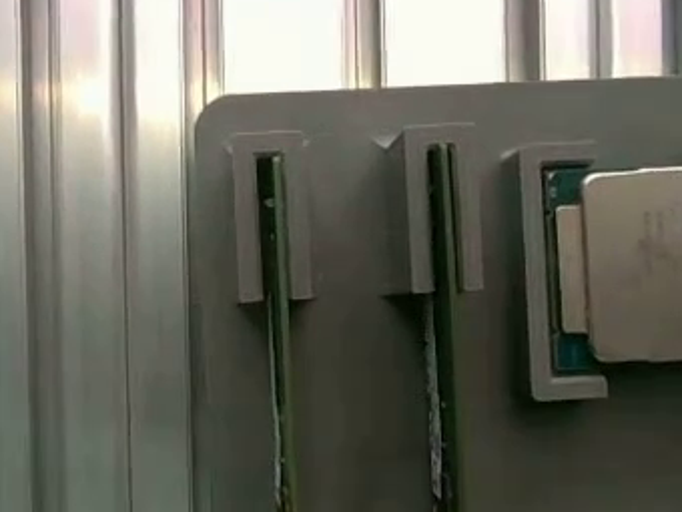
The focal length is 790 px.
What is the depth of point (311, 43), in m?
0.194
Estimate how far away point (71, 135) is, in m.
0.195
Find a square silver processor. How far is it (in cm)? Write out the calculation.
Pixel: (666, 231)
Edges: (665, 170), (673, 360)
Size in pixels = √((673 - 665)² + (360 - 170)²) = 190 px
Physical size ≈ 4.3 cm
Depth = focal length · physical size / size in pixels = 790 · 4.3 / 190 = 17.9 cm
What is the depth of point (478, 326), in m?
0.187
